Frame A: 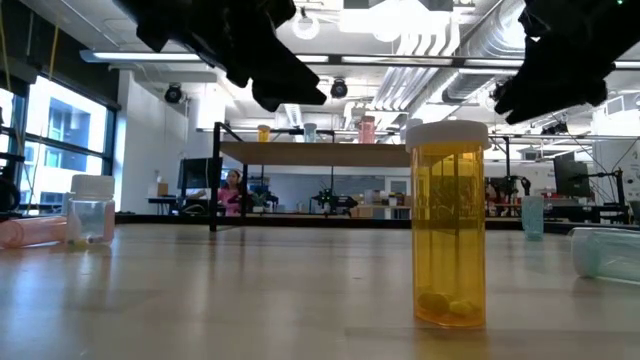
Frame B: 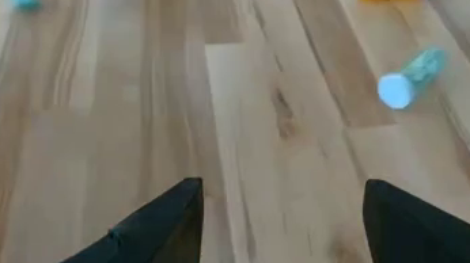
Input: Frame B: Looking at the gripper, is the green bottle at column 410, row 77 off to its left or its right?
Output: Right
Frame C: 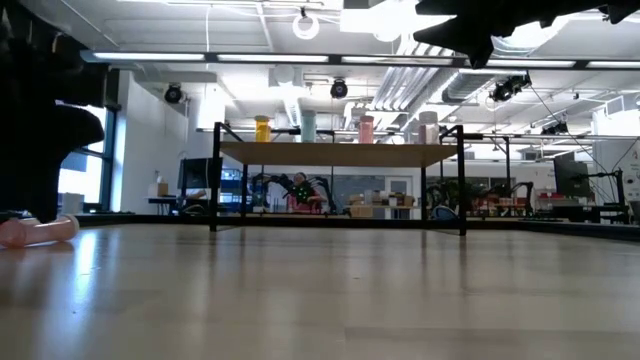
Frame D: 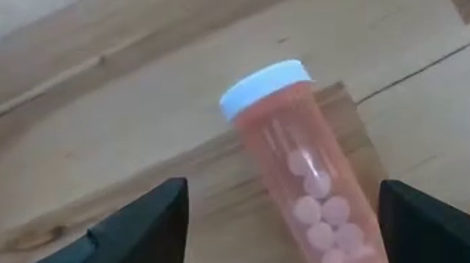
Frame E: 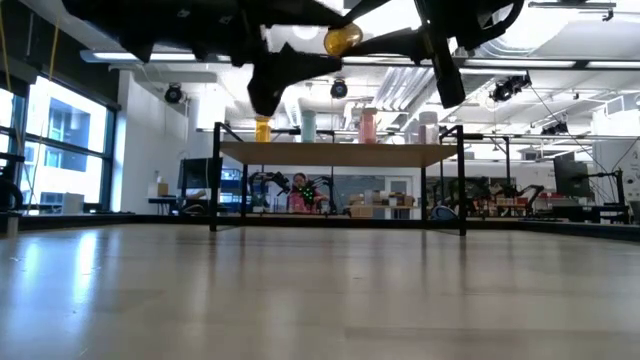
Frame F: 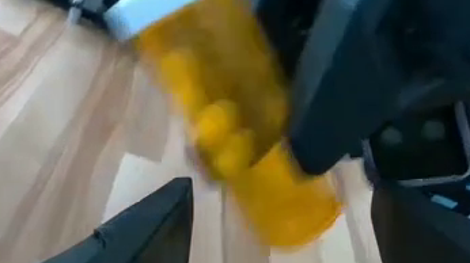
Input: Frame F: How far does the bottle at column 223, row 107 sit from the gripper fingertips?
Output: 3.4 centimeters
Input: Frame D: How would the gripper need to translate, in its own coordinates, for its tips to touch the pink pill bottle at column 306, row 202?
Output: 0.5 centimeters to the right / 0.6 centimeters down / 1.0 centimeters forward
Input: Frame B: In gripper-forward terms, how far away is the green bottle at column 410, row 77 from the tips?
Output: 22.2 centimeters
